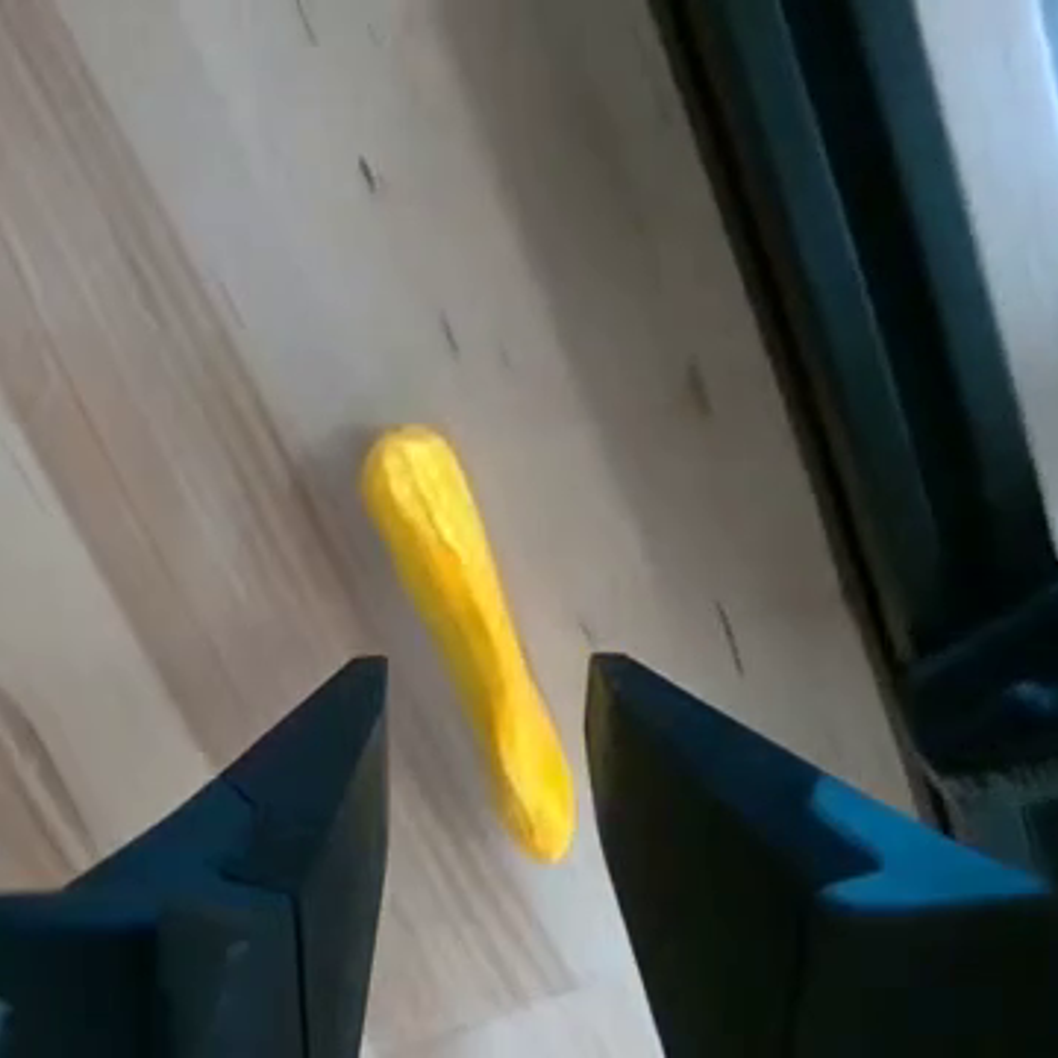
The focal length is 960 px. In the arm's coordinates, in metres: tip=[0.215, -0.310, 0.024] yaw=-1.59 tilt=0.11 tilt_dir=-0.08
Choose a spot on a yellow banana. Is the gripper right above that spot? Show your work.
Yellow banana: pixel (451, 589)
Spot straight below the gripper: (481, 620)
Error right in the image ≈ -0.005 m
Error up in the image ≈ 0.005 m
Image right, in the arm's axes = (cos(yaw), sin(yaw)) = (cos(-1.59), sin(-1.59)) = (-0.019, -1.000)
Image up, in the arm's axes = (-sin(yaw), cos(yaw)) = (1.000, -0.019)
Move = error right · image right + error up · image up = -0.005 · (-0.019, -1.000) + 0.005 · (1.000, -0.019) = (0.005, 0.005) m
New position = tip + move = (0.215, -0.310) + (0.005, 0.005) = (0.220, -0.305) m
Distance to move = √(0.005² + 0.005²) = 0.007 m
Lined up (within 0.02 m)? 0.007 < 0.02, so yes
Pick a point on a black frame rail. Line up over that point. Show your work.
Black frame rail: pixel (833, 383)
Spot straight below the gripper: (481, 620)
Error right in the image ≈ 0.040 m
Error up in the image ≈ 0.034 m
Image right, in the arm's axes = (cos(yaw), sin(yaw)) = (cos(-1.59), sin(-1.59)) = (-0.019, -1.000)
Image up, in the arm's axes = (-sin(yaw), cos(yaw)) = (1.000, -0.019)
Move = error right · image right + error up · image up = 0.040 · (-0.019, -1.000) + 0.034 · (1.000, -0.019) = (0.033, -0.041) m
New position = tip + move = (0.215, -0.310) + (0.033, -0.041) = (0.248, -0.351) m
Distance to move = √(0.033² + (-0.041)²) = 0.053 m
Already lined up (within 0.02 m)? 0.053 ≥ 0.02, so no
